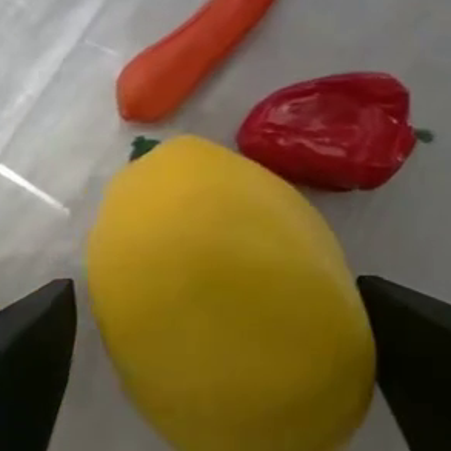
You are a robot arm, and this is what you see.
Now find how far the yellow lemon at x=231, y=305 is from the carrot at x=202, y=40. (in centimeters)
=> 6.5 cm
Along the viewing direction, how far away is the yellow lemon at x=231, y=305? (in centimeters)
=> 7.9 cm
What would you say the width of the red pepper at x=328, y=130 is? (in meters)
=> 0.025 m
